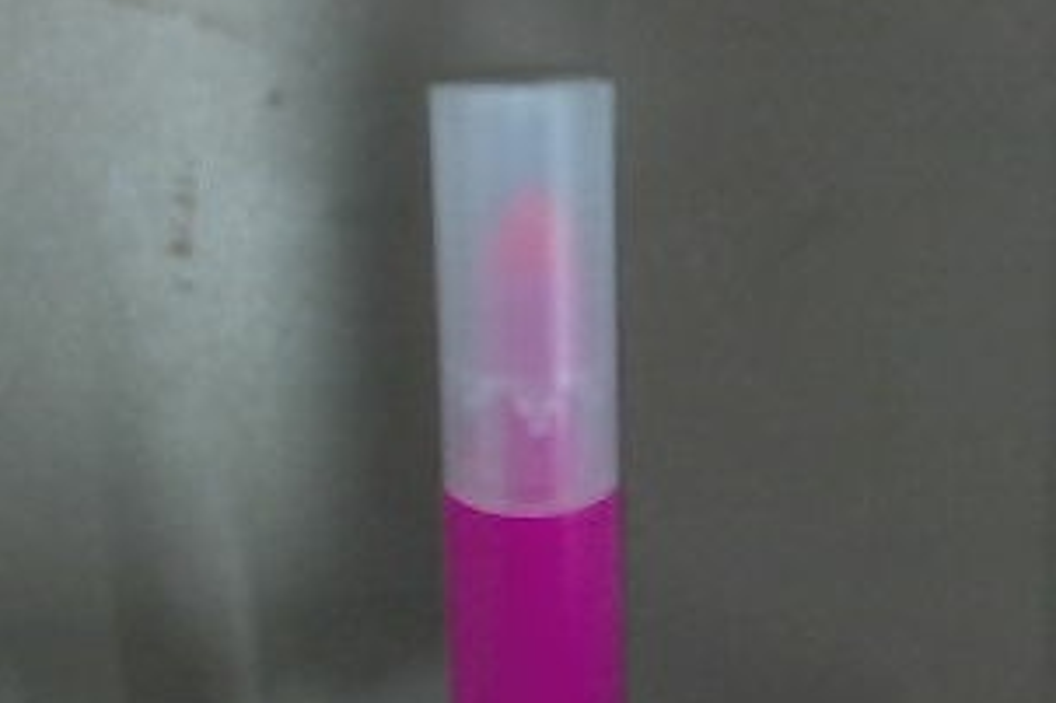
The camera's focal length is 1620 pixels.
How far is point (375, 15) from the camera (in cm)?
14.2
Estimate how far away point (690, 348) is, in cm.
14.8
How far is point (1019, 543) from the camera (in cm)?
15.3
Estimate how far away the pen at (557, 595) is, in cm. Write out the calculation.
Actual span ≈ 1.6 cm
Opposite edges: (450, 599), (621, 593)
Span in the image = sqrt((621 - 450)^2 + (599 - 593)^2) = 171 px
Depth = focal length * actual span / span in the image = 1620 * 1.6 / 171 = 15.2 cm
